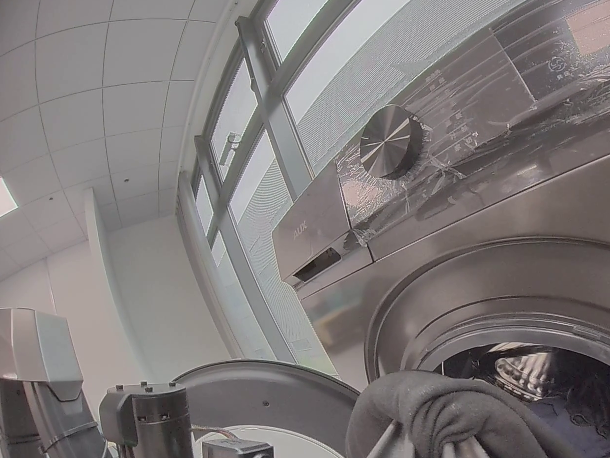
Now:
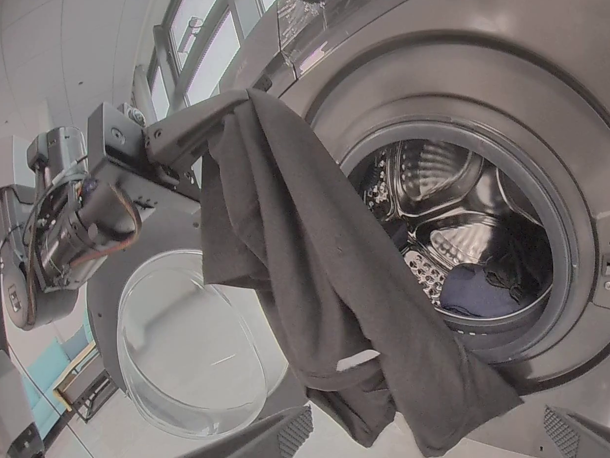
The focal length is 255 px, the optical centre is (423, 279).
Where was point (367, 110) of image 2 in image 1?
[462, 304]
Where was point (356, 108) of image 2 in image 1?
[449, 300]
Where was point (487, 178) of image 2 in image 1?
hidden
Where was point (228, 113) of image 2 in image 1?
moved
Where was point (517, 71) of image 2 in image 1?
out of view
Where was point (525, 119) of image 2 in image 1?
out of view
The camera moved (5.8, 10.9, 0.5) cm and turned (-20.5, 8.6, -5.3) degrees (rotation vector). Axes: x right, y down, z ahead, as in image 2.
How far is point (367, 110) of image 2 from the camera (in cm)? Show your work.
Same point in image 1: (462, 304)
Lens distortion: too large to triangulate
Depth by eye ≈ 22.4 cm
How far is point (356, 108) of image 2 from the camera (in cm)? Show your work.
Same point in image 1: (449, 300)
Lens distortion: too large to triangulate
Depth by eye ≈ 22.6 cm
